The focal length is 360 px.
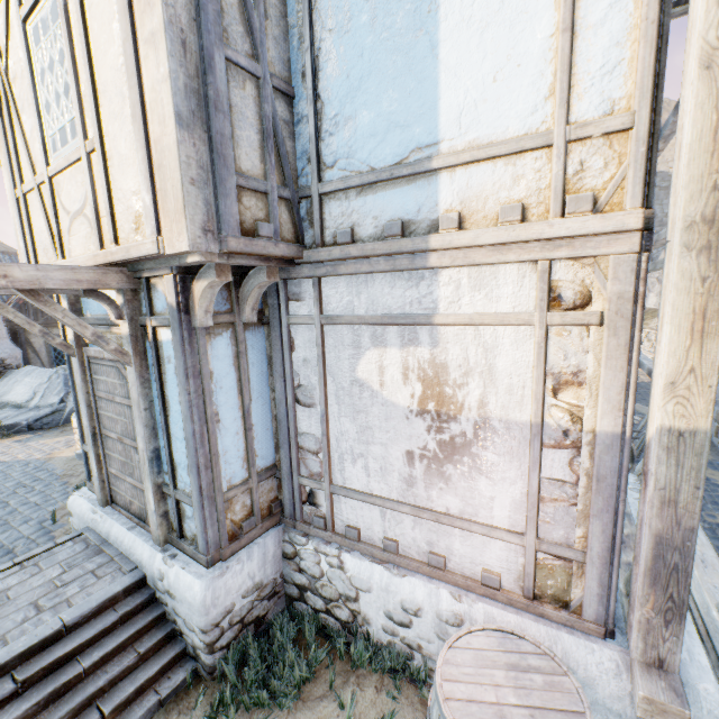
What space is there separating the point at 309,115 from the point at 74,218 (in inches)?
103

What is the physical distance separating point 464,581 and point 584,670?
3.20ft

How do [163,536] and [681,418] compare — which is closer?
[681,418]

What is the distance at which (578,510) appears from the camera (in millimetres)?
2695

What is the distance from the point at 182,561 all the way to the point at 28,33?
5.55 meters

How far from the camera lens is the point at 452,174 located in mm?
2762

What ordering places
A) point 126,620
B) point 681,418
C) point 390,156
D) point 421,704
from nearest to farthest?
1. point 681,418
2. point 390,156
3. point 421,704
4. point 126,620

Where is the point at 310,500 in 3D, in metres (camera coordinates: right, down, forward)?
(-0.55, 1.59, 4.06)

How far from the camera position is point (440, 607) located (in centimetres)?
323

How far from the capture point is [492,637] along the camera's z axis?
2.66 meters

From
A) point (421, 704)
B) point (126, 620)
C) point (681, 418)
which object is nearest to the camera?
point (681, 418)

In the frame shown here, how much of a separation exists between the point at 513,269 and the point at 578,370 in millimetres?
859

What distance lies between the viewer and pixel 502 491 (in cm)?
298

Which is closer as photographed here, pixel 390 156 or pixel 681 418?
pixel 681 418

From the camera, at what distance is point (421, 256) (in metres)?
2.93

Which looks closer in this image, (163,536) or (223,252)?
(223,252)

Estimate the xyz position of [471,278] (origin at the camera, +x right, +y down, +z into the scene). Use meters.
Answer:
(0.88, -0.64, 2.82)

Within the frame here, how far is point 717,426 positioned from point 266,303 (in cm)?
1339

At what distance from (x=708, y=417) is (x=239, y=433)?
147 inches

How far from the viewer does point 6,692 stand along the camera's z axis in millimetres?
2883

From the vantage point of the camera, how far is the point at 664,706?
88.9 inches

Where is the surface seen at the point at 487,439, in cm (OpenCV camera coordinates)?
(105, 66, 297)

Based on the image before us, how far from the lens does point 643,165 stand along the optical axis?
2.19 m
